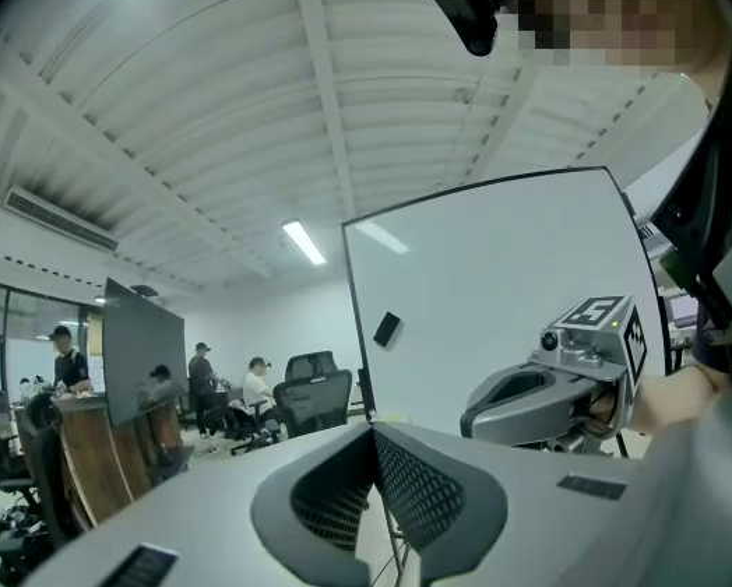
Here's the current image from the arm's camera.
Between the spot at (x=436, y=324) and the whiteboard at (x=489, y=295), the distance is 20.3 cm.
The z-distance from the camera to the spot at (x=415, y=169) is 219.2 cm.
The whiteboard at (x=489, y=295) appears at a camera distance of 63.3 cm.
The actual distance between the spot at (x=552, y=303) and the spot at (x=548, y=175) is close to 51.0 cm.
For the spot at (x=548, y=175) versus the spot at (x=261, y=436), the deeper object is the spot at (x=261, y=436).
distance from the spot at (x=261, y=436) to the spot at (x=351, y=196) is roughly 307.2 cm
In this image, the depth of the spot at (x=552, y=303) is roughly 55.8 cm.
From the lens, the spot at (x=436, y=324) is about 67.5 cm away.
